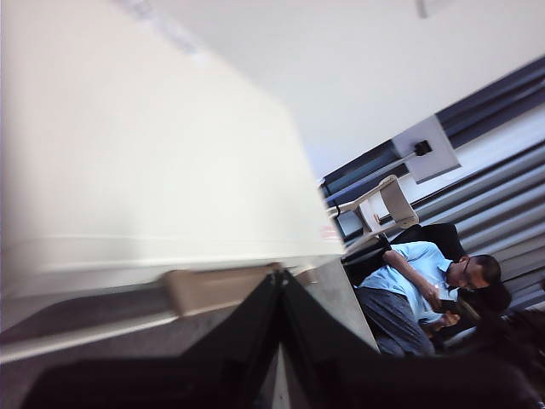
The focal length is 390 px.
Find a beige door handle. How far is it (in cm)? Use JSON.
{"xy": [216, 288], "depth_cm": 23.8}
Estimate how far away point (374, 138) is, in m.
1.62
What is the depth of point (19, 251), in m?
0.15
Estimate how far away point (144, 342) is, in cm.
40.7
